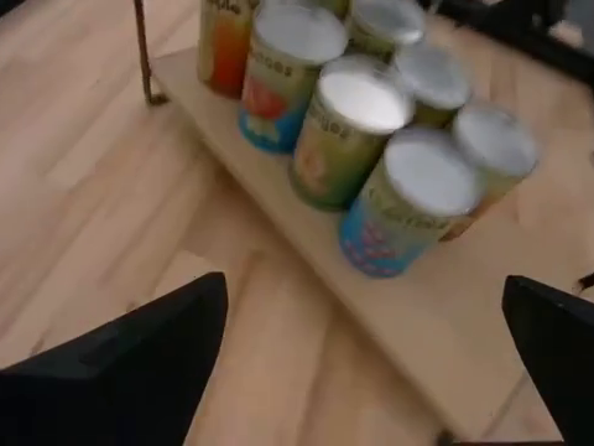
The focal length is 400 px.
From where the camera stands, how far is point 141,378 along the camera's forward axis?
69mm

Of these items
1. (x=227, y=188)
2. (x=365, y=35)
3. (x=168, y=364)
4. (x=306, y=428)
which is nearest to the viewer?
(x=168, y=364)

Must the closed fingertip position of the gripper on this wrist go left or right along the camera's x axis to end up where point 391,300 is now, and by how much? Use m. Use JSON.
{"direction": "right", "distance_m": 0.050}

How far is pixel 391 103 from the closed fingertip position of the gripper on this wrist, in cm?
18.0

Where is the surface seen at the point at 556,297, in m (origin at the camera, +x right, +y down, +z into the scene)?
(0.058, 0.017, 0.084)

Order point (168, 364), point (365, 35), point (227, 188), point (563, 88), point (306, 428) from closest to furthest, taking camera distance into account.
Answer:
point (168, 364)
point (306, 428)
point (365, 35)
point (227, 188)
point (563, 88)

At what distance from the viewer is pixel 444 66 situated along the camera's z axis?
0.29 metres

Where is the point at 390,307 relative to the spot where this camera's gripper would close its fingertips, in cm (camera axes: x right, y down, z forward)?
(4.8, 4.3, 18.3)

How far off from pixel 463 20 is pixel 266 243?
537 mm

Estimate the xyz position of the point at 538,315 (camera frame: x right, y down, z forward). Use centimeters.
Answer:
(5.5, 2.1, 8.6)

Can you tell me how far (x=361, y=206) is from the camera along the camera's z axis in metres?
0.27

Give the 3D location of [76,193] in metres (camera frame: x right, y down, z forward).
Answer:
(-0.171, -0.023, 0.329)

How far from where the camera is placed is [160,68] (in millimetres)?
367

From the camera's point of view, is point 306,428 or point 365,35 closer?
point 306,428

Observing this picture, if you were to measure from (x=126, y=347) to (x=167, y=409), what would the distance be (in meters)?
0.02

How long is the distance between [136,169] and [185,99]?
0.07 m

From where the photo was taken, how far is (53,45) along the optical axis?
40.6 centimetres

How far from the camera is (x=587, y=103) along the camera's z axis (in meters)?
0.60

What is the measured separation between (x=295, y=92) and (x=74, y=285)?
203 mm

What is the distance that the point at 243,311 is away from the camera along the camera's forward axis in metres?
0.30

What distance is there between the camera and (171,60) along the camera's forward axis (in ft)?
1.22

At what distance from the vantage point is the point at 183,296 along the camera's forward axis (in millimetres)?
90

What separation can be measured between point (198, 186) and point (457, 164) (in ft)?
0.71

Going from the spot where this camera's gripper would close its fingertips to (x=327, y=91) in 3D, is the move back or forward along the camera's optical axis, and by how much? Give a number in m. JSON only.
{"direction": "forward", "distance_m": 0.142}

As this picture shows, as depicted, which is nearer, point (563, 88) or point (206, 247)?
point (206, 247)

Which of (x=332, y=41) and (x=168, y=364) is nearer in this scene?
(x=168, y=364)

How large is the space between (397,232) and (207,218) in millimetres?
167
